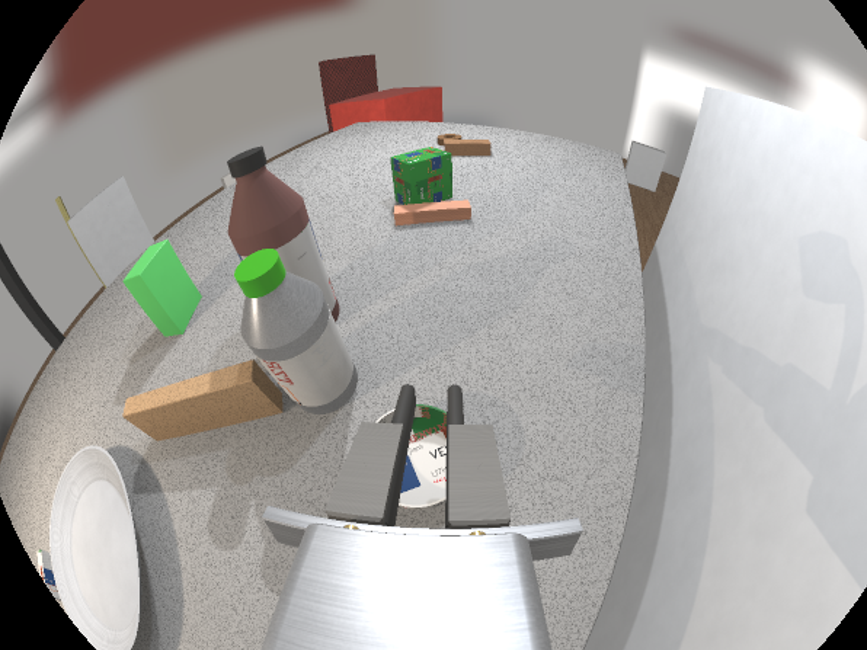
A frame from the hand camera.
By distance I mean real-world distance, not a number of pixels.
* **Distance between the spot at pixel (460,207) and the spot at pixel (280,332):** 316 millimeters
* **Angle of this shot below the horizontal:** 49°
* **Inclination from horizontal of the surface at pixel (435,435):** 0°
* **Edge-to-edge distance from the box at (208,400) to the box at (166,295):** 126 millimeters
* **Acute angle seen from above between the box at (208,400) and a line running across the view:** 18°
